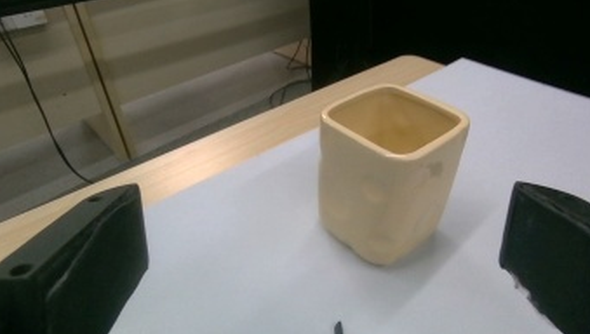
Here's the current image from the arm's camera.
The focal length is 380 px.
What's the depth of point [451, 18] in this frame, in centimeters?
About 115.7 cm from the camera.
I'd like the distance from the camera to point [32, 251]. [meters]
About 0.061 m.
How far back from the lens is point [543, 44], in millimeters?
Point [543, 44] sits about 964 mm away.
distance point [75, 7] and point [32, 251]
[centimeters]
My estimate is 138.2 cm.
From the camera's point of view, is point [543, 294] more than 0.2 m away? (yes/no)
no
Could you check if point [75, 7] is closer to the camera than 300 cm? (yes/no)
yes
